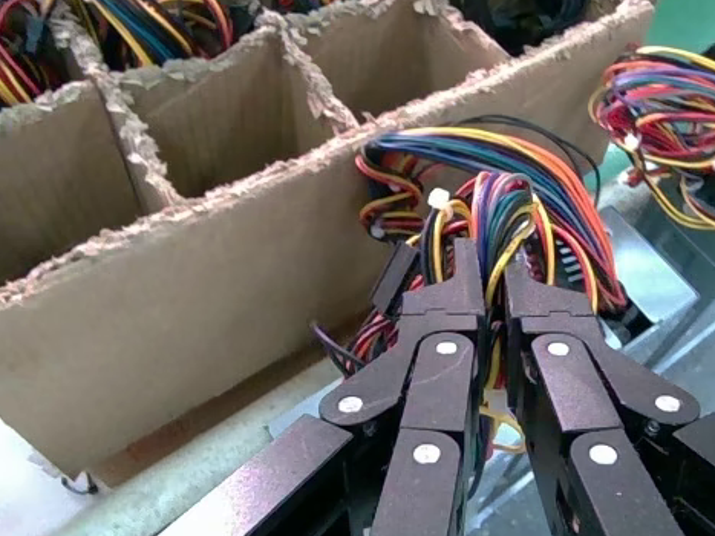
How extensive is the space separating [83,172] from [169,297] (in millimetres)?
99

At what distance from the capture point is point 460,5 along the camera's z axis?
0.370 meters

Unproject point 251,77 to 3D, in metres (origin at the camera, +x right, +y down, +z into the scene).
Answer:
(-0.054, -0.100, 0.356)

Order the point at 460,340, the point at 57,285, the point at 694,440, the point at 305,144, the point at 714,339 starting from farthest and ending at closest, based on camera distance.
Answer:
1. the point at 714,339
2. the point at 305,144
3. the point at 57,285
4. the point at 460,340
5. the point at 694,440

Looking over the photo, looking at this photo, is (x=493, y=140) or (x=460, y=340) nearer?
(x=460, y=340)

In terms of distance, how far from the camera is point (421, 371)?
0.355ft

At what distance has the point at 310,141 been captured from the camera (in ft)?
1.197

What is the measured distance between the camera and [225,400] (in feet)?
1.275

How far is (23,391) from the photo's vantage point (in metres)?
0.285

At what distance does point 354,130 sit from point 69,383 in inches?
6.38

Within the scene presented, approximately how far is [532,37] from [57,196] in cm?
28.7

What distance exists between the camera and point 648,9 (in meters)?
0.358

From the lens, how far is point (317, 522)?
0.093 m

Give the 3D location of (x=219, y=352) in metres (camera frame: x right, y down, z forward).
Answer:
(-0.068, 0.043, 0.347)

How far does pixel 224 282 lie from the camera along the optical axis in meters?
0.306

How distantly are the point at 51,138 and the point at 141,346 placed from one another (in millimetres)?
106

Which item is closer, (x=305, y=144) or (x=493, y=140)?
(x=493, y=140)

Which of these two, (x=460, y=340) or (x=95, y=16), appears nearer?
(x=460, y=340)

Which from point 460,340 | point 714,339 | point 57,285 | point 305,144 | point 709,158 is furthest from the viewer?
point 714,339

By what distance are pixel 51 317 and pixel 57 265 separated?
21 millimetres

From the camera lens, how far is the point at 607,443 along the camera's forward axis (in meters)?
0.087

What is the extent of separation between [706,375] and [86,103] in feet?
1.334

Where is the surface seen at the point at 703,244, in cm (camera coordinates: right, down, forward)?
(18.2, -1.2, 33.1)
